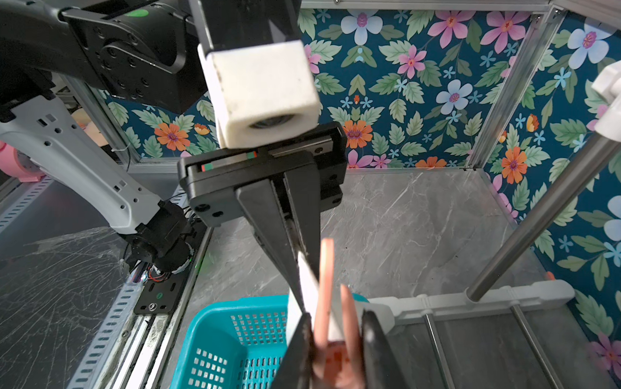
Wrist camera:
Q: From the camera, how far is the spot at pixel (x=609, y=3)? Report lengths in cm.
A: 33.7cm
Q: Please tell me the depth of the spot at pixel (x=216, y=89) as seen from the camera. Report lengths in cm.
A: 7.4cm
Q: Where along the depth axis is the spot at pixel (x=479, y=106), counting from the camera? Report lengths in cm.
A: 60.8cm
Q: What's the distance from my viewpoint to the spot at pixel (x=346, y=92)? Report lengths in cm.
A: 61.4cm
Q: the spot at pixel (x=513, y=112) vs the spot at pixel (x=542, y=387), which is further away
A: The spot at pixel (x=513, y=112)
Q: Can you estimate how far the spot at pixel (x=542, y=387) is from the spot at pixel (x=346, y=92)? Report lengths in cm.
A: 63.6cm
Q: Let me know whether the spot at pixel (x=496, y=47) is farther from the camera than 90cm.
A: No
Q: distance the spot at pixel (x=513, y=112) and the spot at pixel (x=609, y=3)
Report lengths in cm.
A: 25.5cm
